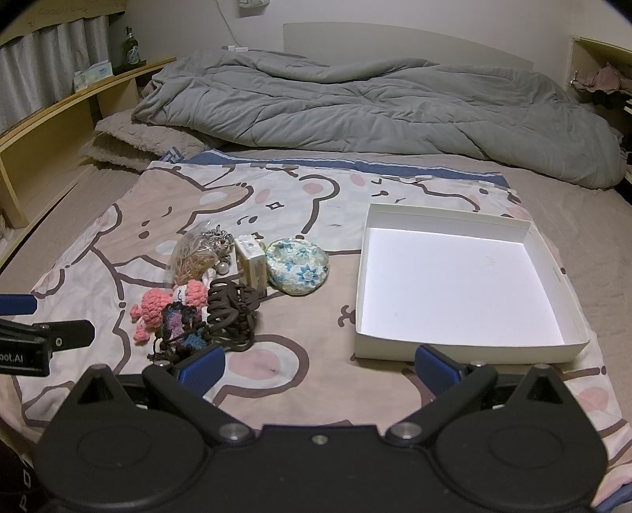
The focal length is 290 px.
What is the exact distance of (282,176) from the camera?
63.8 centimetres

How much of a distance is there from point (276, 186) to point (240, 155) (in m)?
0.31

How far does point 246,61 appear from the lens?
867 millimetres

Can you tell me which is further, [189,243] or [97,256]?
[97,256]

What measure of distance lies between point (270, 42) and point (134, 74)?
2.036 ft

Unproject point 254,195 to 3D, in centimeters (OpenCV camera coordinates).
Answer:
(-14.3, -16.5, 59.6)

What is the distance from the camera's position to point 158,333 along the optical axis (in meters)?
0.31

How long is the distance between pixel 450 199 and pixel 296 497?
63.7cm

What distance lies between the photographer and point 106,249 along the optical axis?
1.593 ft

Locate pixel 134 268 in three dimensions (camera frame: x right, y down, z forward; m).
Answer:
(-0.335, -0.009, 0.449)

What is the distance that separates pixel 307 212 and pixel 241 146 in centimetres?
48.6

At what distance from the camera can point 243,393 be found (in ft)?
0.98

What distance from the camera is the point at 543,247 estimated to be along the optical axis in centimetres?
39.8

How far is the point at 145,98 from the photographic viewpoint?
65.4 cm

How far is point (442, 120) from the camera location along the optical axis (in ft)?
2.45

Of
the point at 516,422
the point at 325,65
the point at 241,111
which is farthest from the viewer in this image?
the point at 325,65

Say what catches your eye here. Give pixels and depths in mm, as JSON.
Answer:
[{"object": "white box", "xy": [458, 284], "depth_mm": 407}]

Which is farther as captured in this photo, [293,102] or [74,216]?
[293,102]
